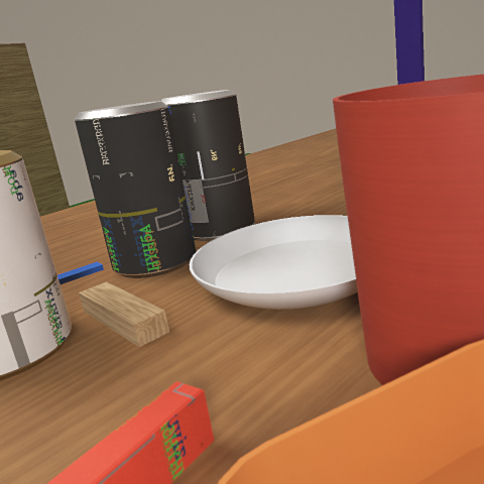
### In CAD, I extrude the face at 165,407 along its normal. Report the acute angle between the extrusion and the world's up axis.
0 deg

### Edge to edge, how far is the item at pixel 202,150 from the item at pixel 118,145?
1.6 cm

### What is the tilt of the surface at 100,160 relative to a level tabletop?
90 deg

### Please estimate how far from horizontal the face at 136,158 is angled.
90 deg

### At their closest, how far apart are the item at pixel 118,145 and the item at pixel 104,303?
3.3 cm

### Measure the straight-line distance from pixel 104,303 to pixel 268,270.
10.9 cm

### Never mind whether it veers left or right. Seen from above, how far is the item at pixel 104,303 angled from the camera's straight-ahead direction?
36 deg

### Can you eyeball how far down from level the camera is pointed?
18 deg

